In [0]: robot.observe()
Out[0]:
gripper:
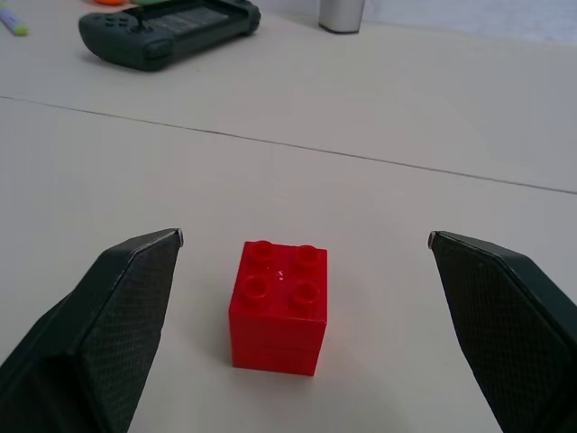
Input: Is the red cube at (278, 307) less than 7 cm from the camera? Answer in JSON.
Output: {"value": false}
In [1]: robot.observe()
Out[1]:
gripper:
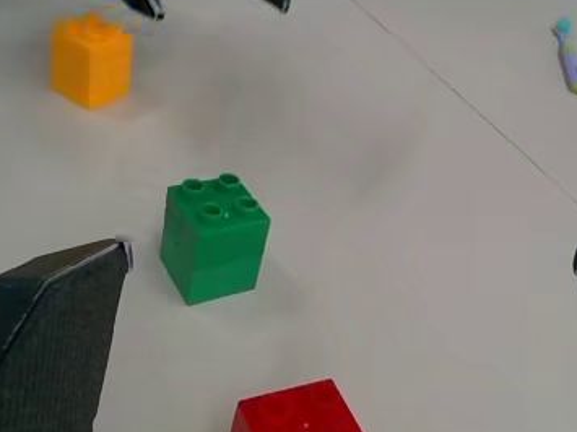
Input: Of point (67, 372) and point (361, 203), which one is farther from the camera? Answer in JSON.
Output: {"value": "point (361, 203)"}
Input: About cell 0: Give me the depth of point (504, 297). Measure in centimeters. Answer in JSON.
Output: {"value_cm": 6.7}
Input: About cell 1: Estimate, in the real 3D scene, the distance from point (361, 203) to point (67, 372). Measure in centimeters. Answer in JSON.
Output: {"value_cm": 26.8}
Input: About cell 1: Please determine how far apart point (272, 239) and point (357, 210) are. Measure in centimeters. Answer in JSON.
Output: {"value_cm": 5.6}
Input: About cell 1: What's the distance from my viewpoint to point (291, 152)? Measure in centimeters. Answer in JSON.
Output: {"value_cm": 36.4}
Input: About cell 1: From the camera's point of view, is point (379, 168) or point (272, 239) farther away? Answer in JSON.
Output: {"value": "point (379, 168)"}
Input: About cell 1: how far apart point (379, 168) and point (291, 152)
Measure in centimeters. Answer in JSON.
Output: {"value_cm": 5.2}
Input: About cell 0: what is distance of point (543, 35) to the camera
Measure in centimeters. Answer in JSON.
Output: {"value_cm": 58.6}
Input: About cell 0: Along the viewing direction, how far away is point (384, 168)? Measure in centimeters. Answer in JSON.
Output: {"value_cm": 23.8}
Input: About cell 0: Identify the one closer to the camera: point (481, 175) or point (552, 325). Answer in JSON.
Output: {"value": "point (552, 325)"}
